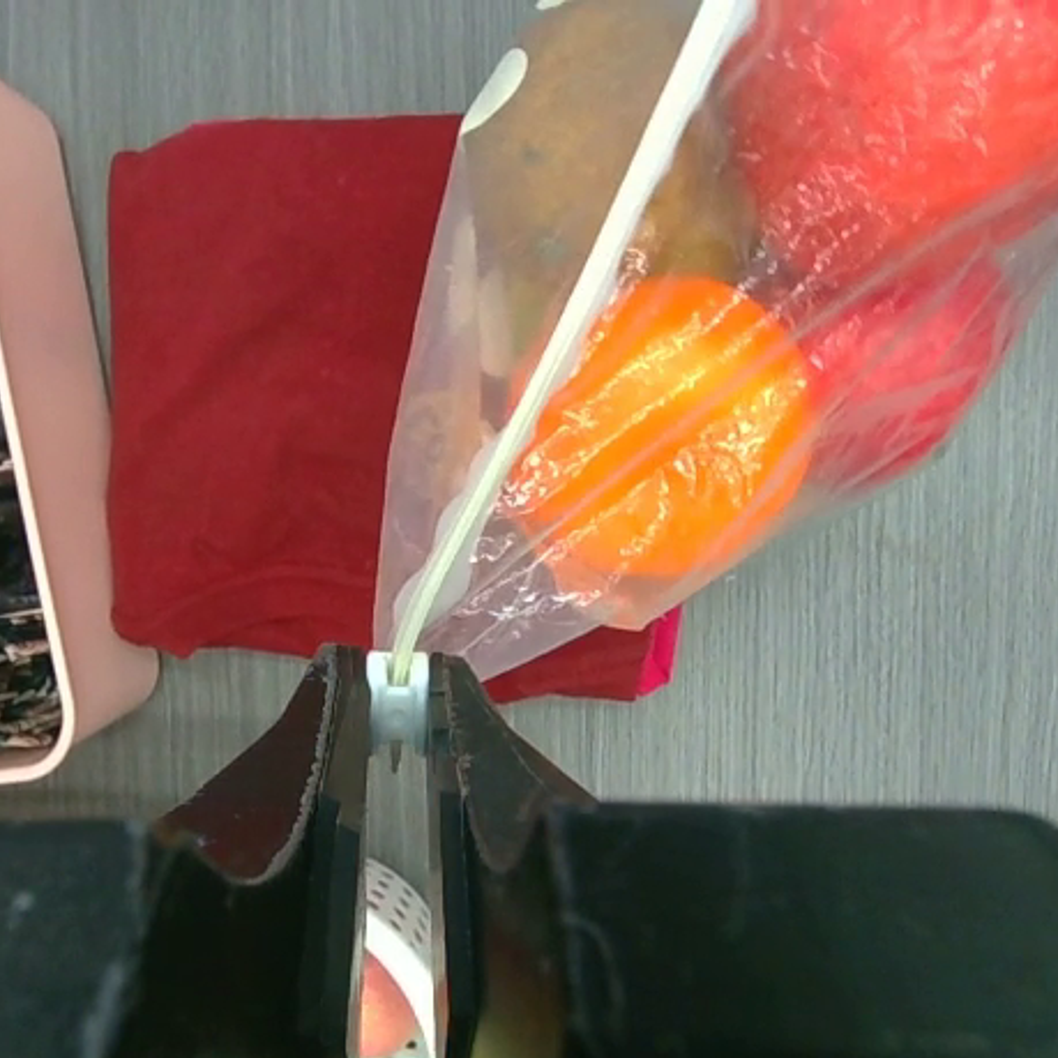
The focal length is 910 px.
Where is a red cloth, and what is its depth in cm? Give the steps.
Pixel: (277, 367)
Edges: (283, 123), (283, 651)
Size in the image = 651 - 123 = 528 px
Real size ~ 21.4 cm
Distance from the camera = focal length * real size / size in the image = 910 * 21.4 / 528 = 36.9 cm
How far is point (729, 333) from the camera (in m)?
0.174
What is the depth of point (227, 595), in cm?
38.0
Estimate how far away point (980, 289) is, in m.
0.184
